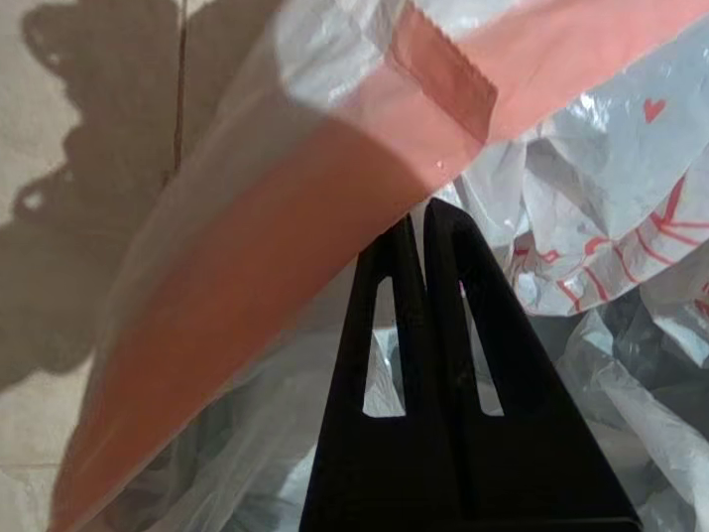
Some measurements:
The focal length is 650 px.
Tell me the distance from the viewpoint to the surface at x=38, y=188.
Maybe 38.6 centimeters.
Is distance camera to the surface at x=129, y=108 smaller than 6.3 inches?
No
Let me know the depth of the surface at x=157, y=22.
37.7 centimeters or so.
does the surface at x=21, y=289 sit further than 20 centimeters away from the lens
Yes
